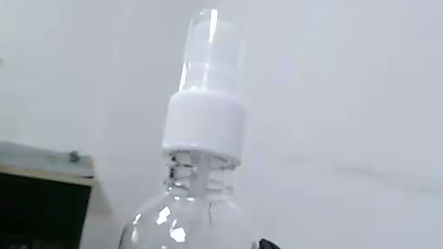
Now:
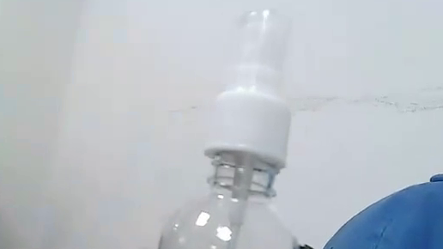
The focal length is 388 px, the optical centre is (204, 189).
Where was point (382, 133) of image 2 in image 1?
out of view
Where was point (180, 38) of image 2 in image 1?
[296, 84]
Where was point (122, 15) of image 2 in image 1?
[239, 54]
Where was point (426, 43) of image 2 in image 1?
out of view
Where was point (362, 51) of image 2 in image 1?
out of view
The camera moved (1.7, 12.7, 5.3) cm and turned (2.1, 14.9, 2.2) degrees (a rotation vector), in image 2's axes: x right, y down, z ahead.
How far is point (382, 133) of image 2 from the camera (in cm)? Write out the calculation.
In image 1: out of view, so can't triangulate
Estimated depth ≈ 57.3 cm
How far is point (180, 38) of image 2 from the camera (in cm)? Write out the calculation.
In image 1: (296, 84)
Lens distortion: small
Without the rotation = (296, 84) rotated by (-2.1, -14.9, -2.2) degrees = (189, 100)
Shift in y = 100 - 38 = 62 px
Pixels from centre = 100 - 189 = -89 px
Depth = (focal length × move down - pixels from centre × move ahead) / shift = (388 × 12.7 - (-89) × 5.3) / 62 = (4927.6 - (-471.7)) / 62 = 5399.3 / 62 = 87.1 cm
